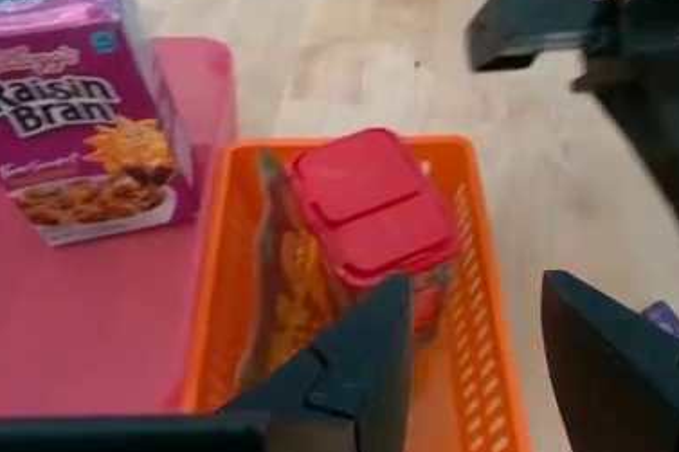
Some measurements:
Suppose another picture is butted against this photo's left edge. Is the Raisin Bran box at pixel (51, 96) nearer that shared border than the opposite edge?
Answer: Yes
With the gripper at the image centre, which of its sides is less likely to bump the pink tray at pixel (36, 310), left or right?
Answer: Right
Would turning the camera right swing it toward or away from the orange tray at pixel (479, 402)?
Answer: Toward
